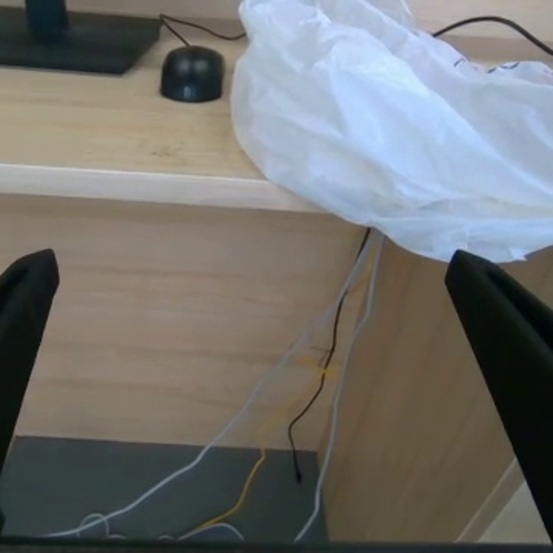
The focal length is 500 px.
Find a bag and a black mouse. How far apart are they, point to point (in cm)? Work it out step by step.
Bag: pixel (463, 155), depth ≈ 22.4 cm
Black mouse: pixel (194, 69), depth ≈ 39.4 cm
Difference across the image ≈ 17.3 cm
Depth difference = 39.4 − 22.4 = 17.0 cm
Distance = √(difference across the image² + depth difference²) = √(17.3² + 17.0²) = 24.3 cm
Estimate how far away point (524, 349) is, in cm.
9.6
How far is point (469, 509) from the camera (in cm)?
53.9
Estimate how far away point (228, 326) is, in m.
0.941
